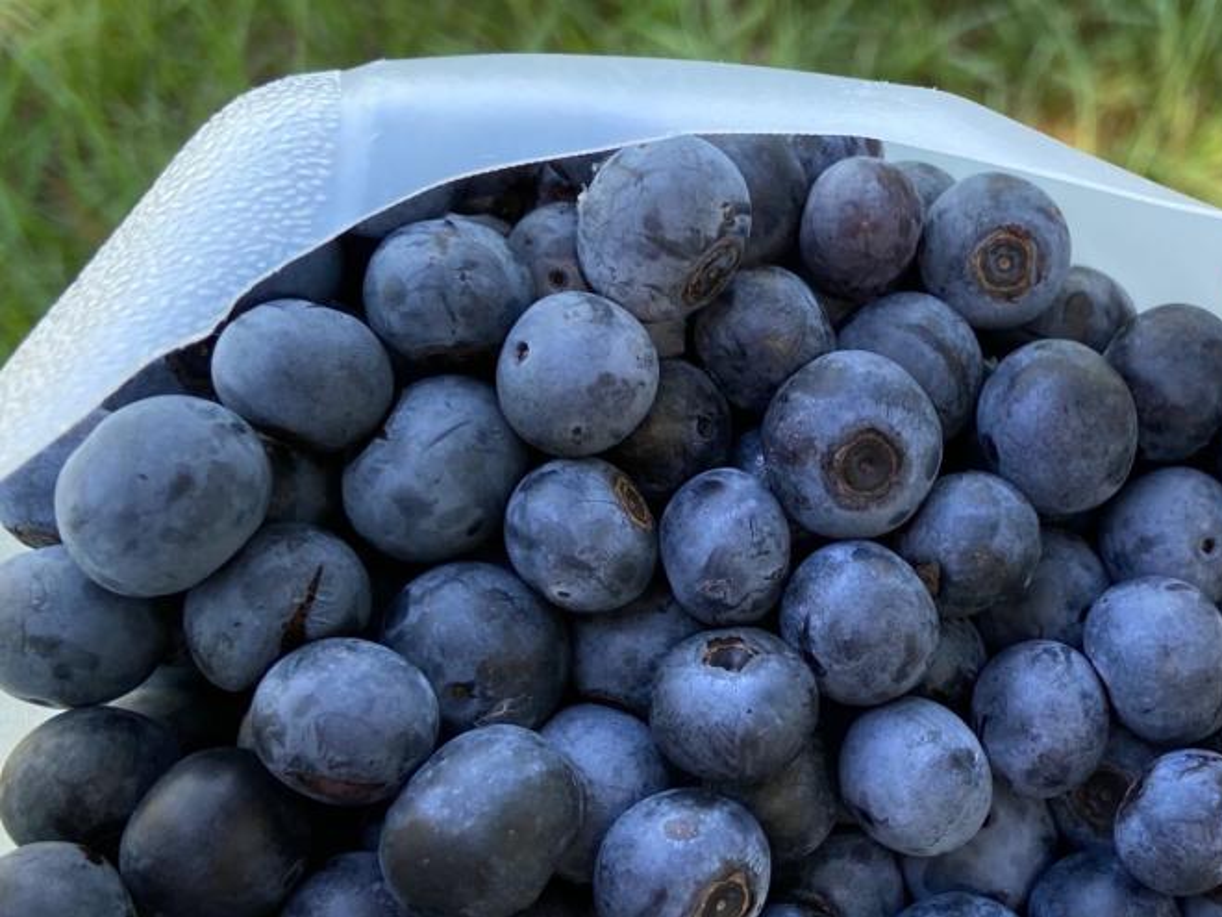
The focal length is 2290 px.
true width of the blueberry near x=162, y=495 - 1.7 centimeters
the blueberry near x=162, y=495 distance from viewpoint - 17.5 centimeters
